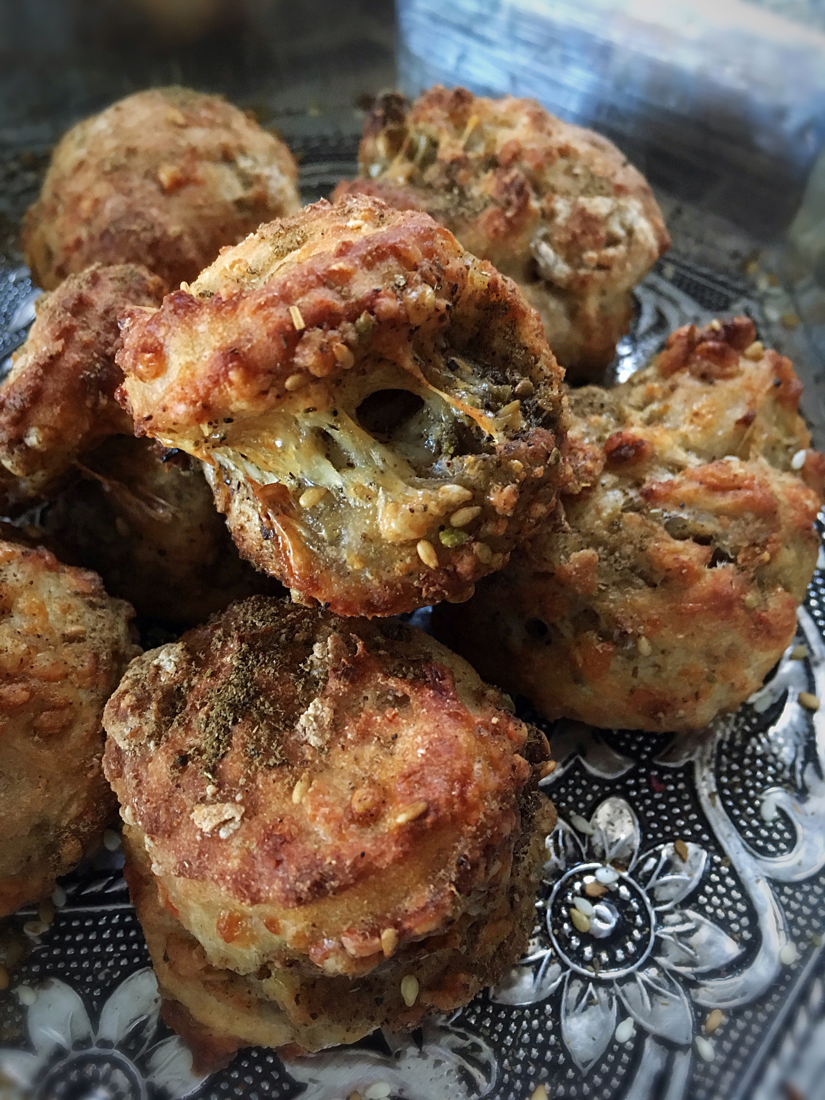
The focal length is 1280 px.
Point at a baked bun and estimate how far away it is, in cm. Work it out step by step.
Pixel: (322, 825)
Edges: (167, 647), (474, 993)
Span in pixels = √((474 − 167)² + (993 − 647)²) = 463 px
Real span ≈ 4.8 cm
Depth = focal length × real span / span in pixels = 1280 × 4.8 / 463 = 13.3 cm
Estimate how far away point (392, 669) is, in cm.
13.8
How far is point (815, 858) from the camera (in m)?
0.158
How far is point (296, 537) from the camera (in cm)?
13.1
